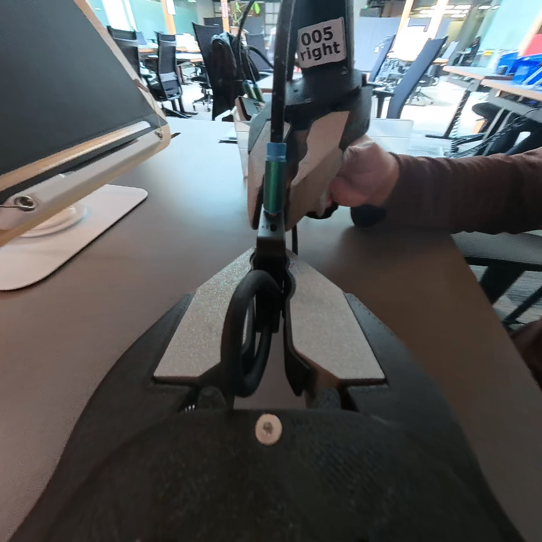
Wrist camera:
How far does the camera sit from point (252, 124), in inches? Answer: Approximately 7.6 inches.
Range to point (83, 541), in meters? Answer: It's roughly 0.037 meters from the lens.
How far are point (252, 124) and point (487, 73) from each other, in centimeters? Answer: It's about 348.1 centimeters.
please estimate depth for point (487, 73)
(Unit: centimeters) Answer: About 224.1 centimeters from the camera.
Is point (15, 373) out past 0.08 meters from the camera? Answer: yes
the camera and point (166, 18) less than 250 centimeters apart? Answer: no
